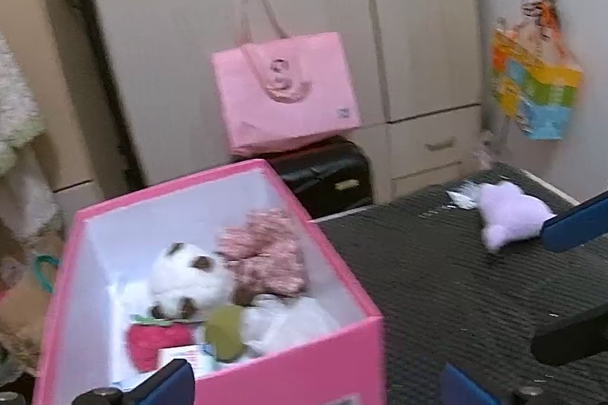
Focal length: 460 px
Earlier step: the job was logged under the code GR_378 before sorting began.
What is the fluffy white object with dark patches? It is a panda plush toy.
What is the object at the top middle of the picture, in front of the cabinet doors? A pink tote bag
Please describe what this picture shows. An open pink box holding soft toys and other small items sits by a dark textured surface with a purple plush on it, with cabinets and bags in the background.
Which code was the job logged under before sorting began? The job was logged under the code GR_378.
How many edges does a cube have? A cube has 12 edges.
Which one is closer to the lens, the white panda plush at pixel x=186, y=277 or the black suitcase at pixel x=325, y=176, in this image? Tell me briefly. The white panda plush is the nearer one.
